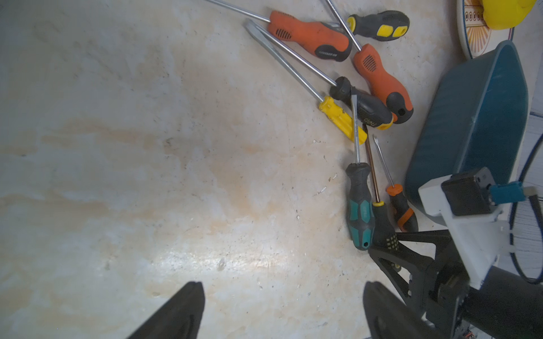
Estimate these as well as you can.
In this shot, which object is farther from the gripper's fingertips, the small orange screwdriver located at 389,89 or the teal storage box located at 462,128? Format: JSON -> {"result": "teal storage box"}
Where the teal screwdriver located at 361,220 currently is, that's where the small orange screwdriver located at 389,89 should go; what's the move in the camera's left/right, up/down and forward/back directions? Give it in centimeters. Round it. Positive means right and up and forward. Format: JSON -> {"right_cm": -3, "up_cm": -14, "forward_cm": 0}
